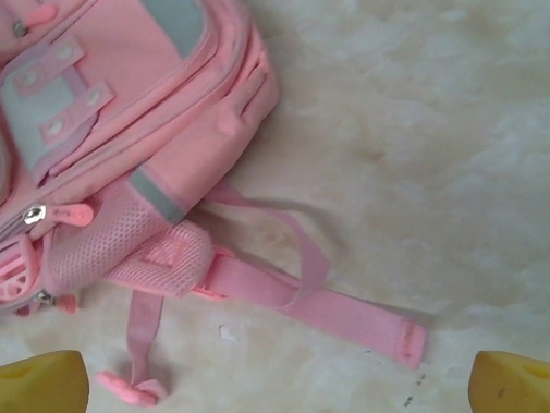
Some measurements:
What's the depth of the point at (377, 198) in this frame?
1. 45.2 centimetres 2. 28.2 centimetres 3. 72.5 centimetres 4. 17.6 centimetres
2
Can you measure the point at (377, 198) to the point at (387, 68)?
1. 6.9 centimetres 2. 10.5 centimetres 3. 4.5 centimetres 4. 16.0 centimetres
2
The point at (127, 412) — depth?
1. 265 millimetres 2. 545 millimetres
1
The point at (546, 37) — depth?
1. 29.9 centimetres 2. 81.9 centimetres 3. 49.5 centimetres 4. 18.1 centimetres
1
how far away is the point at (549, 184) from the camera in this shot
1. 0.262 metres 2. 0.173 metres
1
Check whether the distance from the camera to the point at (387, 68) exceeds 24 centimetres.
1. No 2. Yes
2
